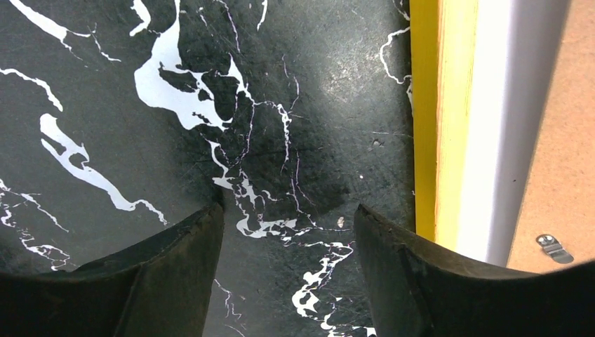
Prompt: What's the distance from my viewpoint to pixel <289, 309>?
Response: about 19.7 centimetres

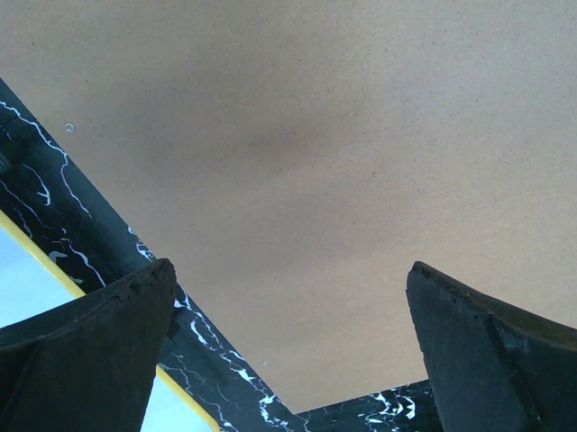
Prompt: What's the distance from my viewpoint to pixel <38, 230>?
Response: about 24.7 centimetres

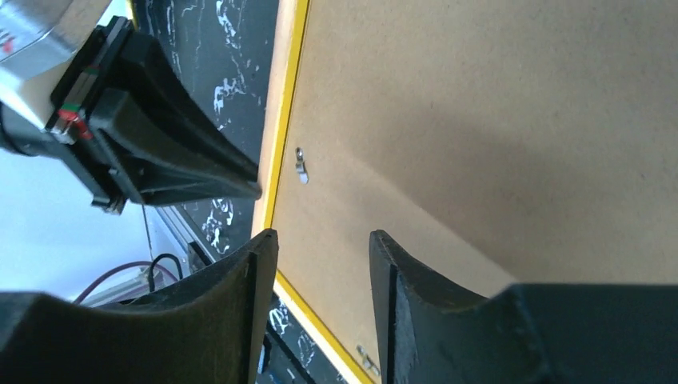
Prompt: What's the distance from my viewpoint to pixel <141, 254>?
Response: about 73.0 centimetres

